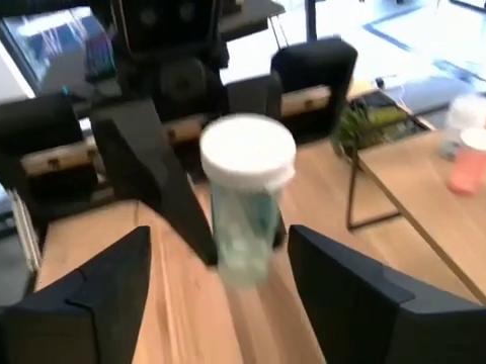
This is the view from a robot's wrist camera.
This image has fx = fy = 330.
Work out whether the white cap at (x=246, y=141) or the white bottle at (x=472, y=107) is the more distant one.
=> the white bottle
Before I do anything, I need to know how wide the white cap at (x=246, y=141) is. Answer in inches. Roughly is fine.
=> roughly 1in
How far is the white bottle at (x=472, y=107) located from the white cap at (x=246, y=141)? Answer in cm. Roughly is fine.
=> roughly 35cm
